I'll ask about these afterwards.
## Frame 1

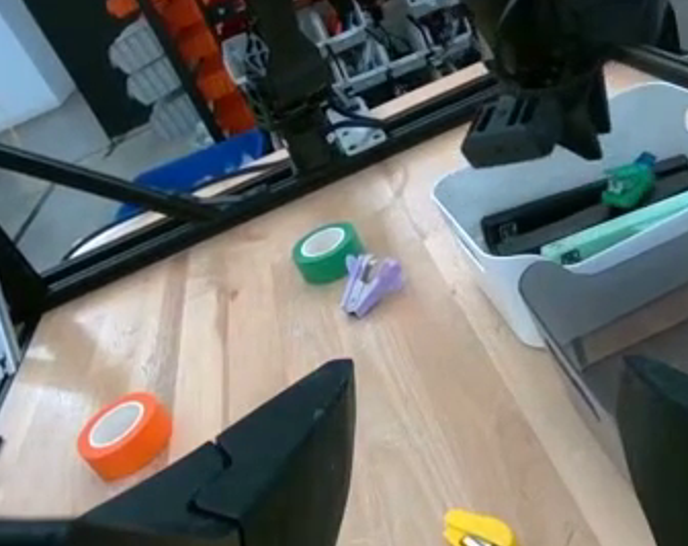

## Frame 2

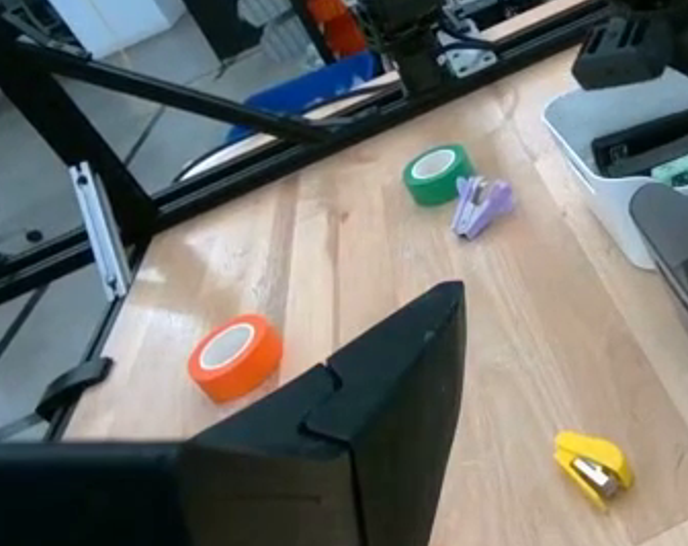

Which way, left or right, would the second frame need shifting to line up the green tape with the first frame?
left
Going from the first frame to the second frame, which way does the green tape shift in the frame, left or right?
right
